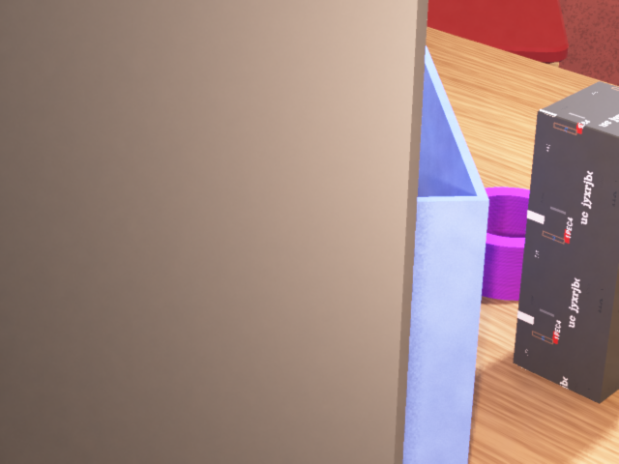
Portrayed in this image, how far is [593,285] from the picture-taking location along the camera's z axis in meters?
0.931

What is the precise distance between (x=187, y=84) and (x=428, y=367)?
36.2 cm

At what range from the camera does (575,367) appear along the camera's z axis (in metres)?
0.967

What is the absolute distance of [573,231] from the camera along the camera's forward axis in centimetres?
92.8

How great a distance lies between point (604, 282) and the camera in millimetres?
924

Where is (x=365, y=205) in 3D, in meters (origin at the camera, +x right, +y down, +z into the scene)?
(0.019, -0.009, 0.466)

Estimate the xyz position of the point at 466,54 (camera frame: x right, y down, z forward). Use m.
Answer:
(0.181, -0.205, 1.580)

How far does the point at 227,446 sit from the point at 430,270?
25.2 centimetres

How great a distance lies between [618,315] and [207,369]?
472 mm

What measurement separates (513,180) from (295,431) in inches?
31.23

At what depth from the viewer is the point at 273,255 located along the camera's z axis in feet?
1.628

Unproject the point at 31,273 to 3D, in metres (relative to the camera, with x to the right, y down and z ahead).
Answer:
(-0.115, 0.017, 0.566)

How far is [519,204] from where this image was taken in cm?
114.9

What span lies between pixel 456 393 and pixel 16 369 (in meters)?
0.306

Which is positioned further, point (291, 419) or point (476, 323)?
point (476, 323)

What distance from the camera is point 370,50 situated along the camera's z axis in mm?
440

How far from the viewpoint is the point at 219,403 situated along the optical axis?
1.777 ft

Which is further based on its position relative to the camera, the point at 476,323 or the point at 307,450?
the point at 476,323

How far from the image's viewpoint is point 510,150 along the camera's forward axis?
1.345 meters

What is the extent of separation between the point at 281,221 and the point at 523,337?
0.536 meters

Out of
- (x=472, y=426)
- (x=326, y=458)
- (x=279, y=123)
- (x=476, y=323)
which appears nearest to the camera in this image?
(x=279, y=123)

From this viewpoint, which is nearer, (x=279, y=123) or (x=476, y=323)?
(x=279, y=123)

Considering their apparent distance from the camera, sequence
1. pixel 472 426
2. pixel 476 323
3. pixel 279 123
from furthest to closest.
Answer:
pixel 472 426
pixel 476 323
pixel 279 123
